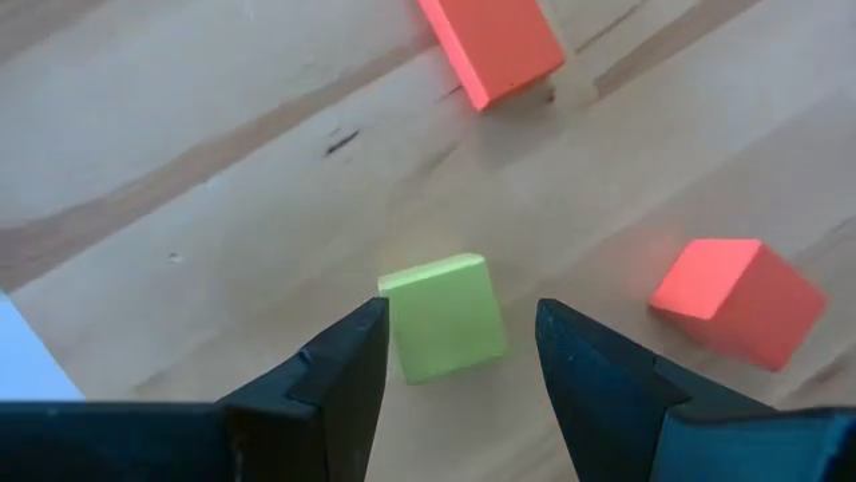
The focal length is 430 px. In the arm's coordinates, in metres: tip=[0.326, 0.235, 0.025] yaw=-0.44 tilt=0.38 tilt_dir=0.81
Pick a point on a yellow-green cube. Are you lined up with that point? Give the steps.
Yellow-green cube: pixel (442, 319)
Spot straight below the gripper: (463, 314)
Offset right in the image ≈ -0.006 m
Offset up in the image ≈ -0.001 m
Image right, in the arm's axes = (cos(yaw), sin(yaw)) = (cos(-0.44), sin(-0.44)) = (0.905, -0.426)
Image up, in the arm's axes = (-sin(yaw), cos(yaw)) = (0.426, 0.905)
Move = offset right · image right + offset up · image up = -0.006 · (0.905, -0.426) + (-0.001) · (0.426, 0.905) = (-0.006, 0.002) m
New position = tip + move = (0.326, 0.235) + (-0.006, 0.002) = (0.320, 0.237) m
Distance to move = √((-0.006)² + 0.002²) = 0.006 m
Lined up (within 0.02 m)? 0.006 < 0.02, so yes
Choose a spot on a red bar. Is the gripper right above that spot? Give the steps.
Red bar: pixel (491, 48)
Spot straight below the gripper: (463, 314)
Offset right in the image ≈ 0.012 m
Offset up in the image ≈ 0.080 m
Image right, in the arm's axes = (cos(yaw), sin(yaw)) = (cos(-0.44), sin(-0.44)) = (0.905, -0.426)
Image up, in the arm's axes = (-sin(yaw), cos(yaw)) = (0.426, 0.905)
Move = offset right · image right + offset up · image up = 0.012 · (0.905, -0.426) + 0.080 · (0.426, 0.905) = (0.045, 0.067) m
New position = tip + move = (0.326, 0.235) + (0.045, 0.067) = (0.371, 0.302) m
Distance to move = √(0.045² + 0.067²) = 0.081 m
Lined up (within 0.02 m)? 0.081 ≥ 0.02, so no
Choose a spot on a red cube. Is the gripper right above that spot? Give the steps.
Red cube: pixel (736, 297)
Spot straight below the gripper: (463, 314)
Offset right in the image ≈ 0.084 m
Offset up in the image ≈ 0.003 m
Image right, in the arm's axes = (cos(yaw), sin(yaw)) = (cos(-0.44), sin(-0.44)) = (0.905, -0.426)
Image up, in the arm's axes = (-sin(yaw), cos(yaw)) = (0.426, 0.905)
Move = offset right · image right + offset up · image up = 0.084 · (0.905, -0.426) + 0.003 · (0.426, 0.905) = (0.077, -0.033) m
New position = tip + move = (0.326, 0.235) + (0.077, -0.033) = (0.403, 0.202) m
Distance to move = √(0.077² + (-0.033)²) = 0.084 m
Lined up (within 0.02 m)? 0.084 ≥ 0.02, so no
